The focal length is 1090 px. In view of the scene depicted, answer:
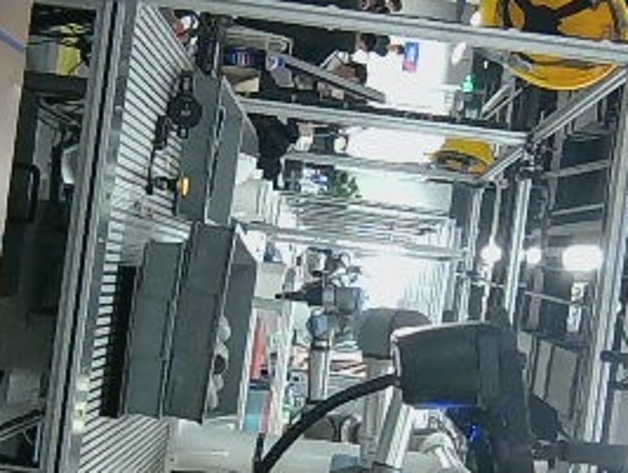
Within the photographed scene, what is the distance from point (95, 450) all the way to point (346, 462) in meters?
1.75

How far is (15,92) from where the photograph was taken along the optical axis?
136.5cm

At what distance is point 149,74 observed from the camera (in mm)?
2202

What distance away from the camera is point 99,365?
204.6 centimetres

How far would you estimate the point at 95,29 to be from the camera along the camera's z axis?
6.544 feet

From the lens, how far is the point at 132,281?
2.18 m

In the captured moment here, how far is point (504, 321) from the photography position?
0.42 metres

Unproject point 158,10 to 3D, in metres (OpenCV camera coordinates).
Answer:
(-0.308, -0.447, 2.193)

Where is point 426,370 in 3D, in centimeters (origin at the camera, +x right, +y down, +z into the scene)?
(4.4, 5.2, 41.9)

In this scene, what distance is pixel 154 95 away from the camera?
2253 millimetres

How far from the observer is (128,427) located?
2.40 meters

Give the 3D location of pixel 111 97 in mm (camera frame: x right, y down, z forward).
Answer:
(-363, -248, 1973)

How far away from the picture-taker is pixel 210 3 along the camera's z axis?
2.06 m
